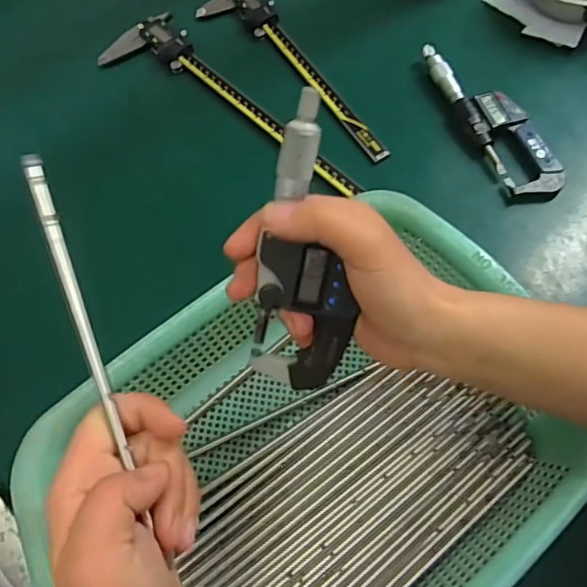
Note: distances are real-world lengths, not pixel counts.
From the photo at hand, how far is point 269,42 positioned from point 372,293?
1.284 feet

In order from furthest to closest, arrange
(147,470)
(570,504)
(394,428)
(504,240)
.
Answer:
(504,240), (394,428), (570,504), (147,470)

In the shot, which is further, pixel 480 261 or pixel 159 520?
pixel 480 261

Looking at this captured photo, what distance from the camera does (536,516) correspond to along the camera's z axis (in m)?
0.293

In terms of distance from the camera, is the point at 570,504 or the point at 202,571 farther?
the point at 202,571

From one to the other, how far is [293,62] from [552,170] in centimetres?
26.9

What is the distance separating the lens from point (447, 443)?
0.349 meters

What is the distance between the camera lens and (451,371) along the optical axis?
0.880ft

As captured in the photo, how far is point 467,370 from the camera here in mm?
264

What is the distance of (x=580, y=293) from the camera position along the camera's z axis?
0.396 m

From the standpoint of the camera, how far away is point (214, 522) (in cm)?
36.2

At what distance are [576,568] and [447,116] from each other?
346mm

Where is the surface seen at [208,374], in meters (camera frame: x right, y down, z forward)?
(-0.059, 0.053, 0.391)

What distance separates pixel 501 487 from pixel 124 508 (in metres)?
0.222

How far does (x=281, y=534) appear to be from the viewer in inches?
13.78

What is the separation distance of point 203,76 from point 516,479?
0.438 metres

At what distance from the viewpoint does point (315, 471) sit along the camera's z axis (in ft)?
1.194

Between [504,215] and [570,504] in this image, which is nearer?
[570,504]

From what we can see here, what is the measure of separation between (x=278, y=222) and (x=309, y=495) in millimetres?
196

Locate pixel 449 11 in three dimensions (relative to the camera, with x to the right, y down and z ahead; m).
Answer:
(0.169, -0.304, 0.531)

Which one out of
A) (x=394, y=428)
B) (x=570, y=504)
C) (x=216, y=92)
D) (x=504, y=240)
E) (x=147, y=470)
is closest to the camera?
(x=147, y=470)

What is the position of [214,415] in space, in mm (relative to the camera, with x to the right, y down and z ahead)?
(-53, 81, 390)

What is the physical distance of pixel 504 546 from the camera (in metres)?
0.293
